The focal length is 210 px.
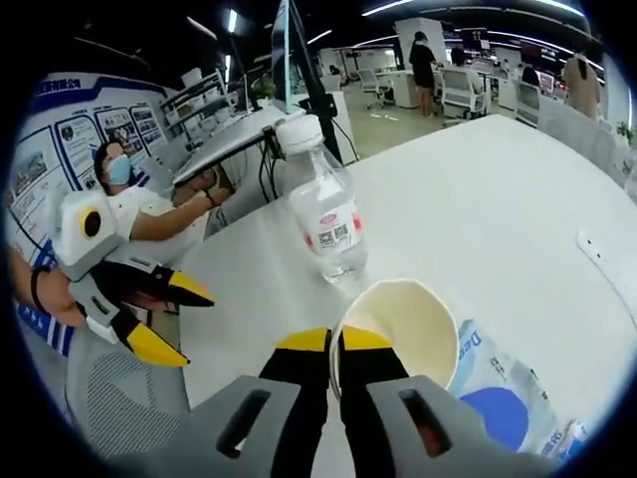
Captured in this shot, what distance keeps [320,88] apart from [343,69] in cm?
496.9

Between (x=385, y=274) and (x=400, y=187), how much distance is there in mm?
173

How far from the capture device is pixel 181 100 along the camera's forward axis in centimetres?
291.5

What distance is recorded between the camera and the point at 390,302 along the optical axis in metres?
0.115

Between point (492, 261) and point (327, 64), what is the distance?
17.960ft

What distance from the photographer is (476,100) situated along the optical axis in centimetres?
163.0

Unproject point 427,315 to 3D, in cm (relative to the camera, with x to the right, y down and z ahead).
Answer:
(6.1, 5.0, 11.2)

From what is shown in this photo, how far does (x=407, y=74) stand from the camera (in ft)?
8.517

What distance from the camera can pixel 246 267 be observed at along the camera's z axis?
28.8cm

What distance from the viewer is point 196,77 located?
9.169 feet

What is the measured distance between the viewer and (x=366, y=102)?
3.671m

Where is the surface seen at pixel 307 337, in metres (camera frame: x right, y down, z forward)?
(-0.010, 0.050, 0.092)

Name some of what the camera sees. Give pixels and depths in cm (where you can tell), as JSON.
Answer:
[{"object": "bottle", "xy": [326, 215], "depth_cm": 15.4}, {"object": "mesh office chair", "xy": [120, 397]}, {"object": "cup", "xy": [407, 323], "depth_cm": 11.6}, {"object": "person", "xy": [150, 215], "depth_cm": 56.4}]

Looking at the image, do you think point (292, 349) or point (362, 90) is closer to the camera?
point (292, 349)

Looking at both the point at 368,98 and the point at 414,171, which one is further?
the point at 368,98

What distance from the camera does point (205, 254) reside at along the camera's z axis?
0.337m

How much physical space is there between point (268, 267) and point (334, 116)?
15.01 inches

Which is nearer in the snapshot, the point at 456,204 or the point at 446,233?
the point at 446,233
